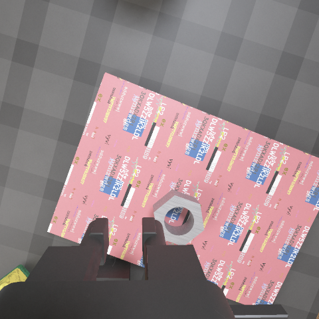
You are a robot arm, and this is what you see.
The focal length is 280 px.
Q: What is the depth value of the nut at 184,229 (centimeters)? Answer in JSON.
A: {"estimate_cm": 24.3}
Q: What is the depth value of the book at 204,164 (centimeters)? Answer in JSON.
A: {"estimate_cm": 24.8}
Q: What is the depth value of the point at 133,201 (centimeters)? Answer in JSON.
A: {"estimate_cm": 24.9}
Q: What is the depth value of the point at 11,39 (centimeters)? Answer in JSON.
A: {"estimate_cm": 23.5}
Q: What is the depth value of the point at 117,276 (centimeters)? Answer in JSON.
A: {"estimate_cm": 23.7}
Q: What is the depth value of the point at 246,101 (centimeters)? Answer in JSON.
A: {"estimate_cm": 25.5}
